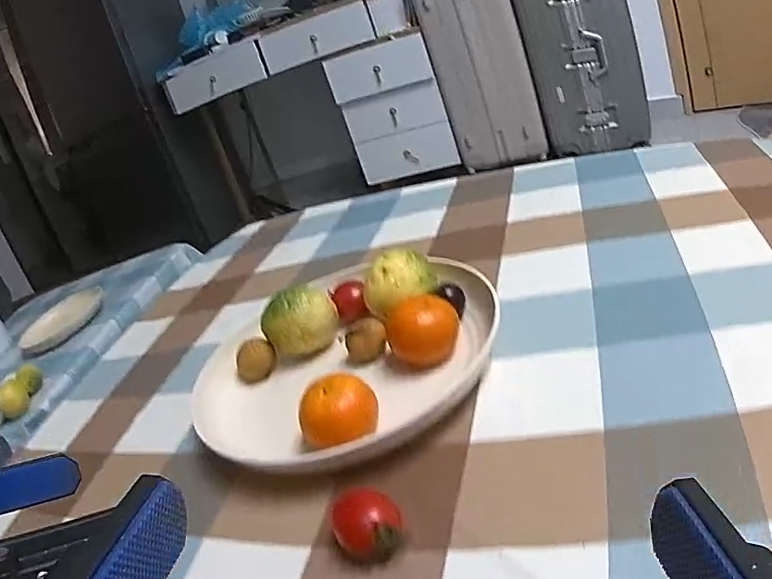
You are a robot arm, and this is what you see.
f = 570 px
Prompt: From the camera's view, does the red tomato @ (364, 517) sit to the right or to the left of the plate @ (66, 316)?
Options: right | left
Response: right

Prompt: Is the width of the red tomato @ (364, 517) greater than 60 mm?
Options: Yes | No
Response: No

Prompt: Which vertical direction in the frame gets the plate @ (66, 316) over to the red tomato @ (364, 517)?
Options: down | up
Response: down

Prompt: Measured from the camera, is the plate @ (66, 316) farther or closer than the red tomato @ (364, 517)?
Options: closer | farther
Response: farther

